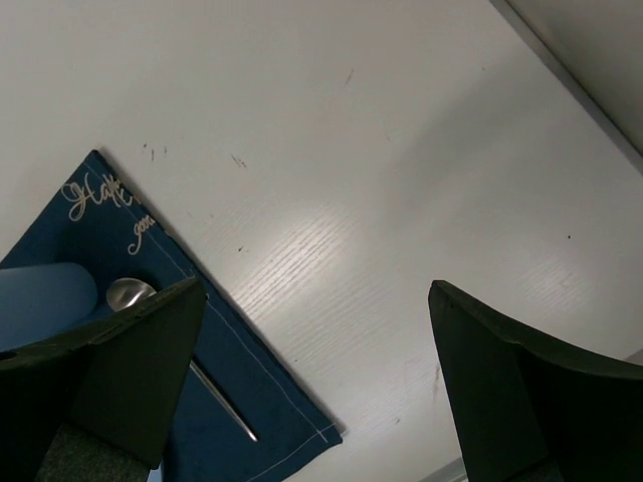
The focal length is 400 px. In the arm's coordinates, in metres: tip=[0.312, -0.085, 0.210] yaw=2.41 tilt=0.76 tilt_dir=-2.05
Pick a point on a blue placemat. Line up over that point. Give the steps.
Blue placemat: pixel (94, 225)
Spot straight below the gripper: (378, 228)
Error right in the image ≈ -0.283 m
Error up in the image ≈ -0.002 m
Image right, in the arm's axes = (cos(yaw), sin(yaw)) = (cos(2.41), sin(2.41)) = (-0.744, 0.668)
Image up, in the arm's axes = (-sin(yaw), cos(yaw)) = (-0.668, -0.744)
Move = error right · image right + error up · image up = -0.283 · (-0.744, 0.668) + (-0.002) · (-0.668, -0.744) = (0.212, -0.188) m
New position = tip + move = (0.312, -0.085) + (0.212, -0.188) = (0.524, -0.273) m
Distance to move = √(0.212² + (-0.188)²) = 0.283 m
Already lined up (within 0.02 m)? 0.283 ≥ 0.02, so no
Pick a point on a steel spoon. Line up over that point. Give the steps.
Steel spoon: pixel (126, 291)
Spot straight below the gripper: (378, 228)
Error right in the image ≈ -0.240 m
Error up in the image ≈ -0.065 m
Image right, in the arm's axes = (cos(yaw), sin(yaw)) = (cos(2.41), sin(2.41)) = (-0.744, 0.668)
Image up, in the arm's axes = (-sin(yaw), cos(yaw)) = (-0.668, -0.744)
Move = error right · image right + error up · image up = -0.240 · (-0.744, 0.668) + (-0.065) · (-0.668, -0.744) = (0.222, -0.112) m
New position = tip + move = (0.312, -0.085) + (0.222, -0.112) = (0.534, -0.197) m
Distance to move = √(0.222² + (-0.112)²) = 0.249 m
Already lined up (within 0.02 m)? 0.249 ≥ 0.02, so no
